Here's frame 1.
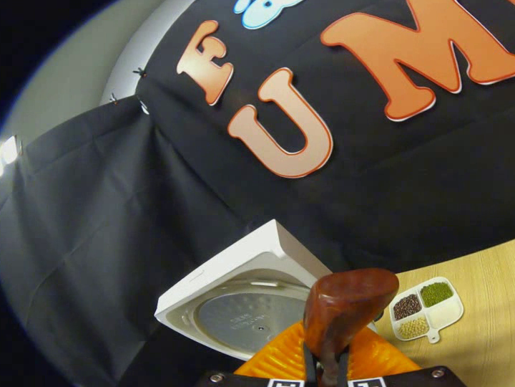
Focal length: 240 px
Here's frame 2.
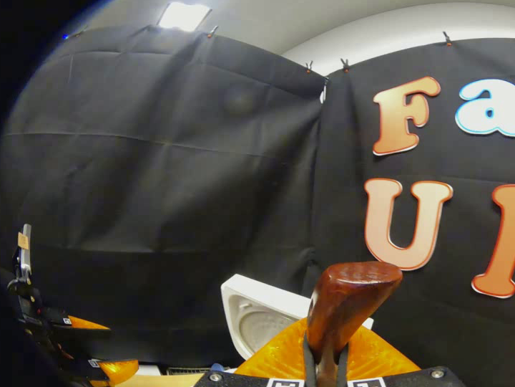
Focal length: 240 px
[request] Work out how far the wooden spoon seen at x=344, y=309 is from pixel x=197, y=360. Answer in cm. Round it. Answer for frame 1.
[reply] 90
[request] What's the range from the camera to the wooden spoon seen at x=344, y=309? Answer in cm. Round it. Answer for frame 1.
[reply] 6
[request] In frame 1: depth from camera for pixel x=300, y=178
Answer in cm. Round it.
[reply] 66
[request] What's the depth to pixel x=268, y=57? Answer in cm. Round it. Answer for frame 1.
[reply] 51
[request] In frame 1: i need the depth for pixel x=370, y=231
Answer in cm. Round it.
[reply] 60
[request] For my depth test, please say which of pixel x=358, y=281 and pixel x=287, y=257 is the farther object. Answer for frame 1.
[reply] pixel x=287, y=257
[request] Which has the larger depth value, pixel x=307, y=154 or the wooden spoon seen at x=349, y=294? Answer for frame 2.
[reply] pixel x=307, y=154
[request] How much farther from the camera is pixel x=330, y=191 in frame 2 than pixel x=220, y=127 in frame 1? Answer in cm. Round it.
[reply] 19
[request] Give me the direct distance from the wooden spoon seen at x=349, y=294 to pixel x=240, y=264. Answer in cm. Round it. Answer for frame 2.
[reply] 98
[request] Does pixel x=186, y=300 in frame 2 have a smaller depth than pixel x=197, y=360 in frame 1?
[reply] nope
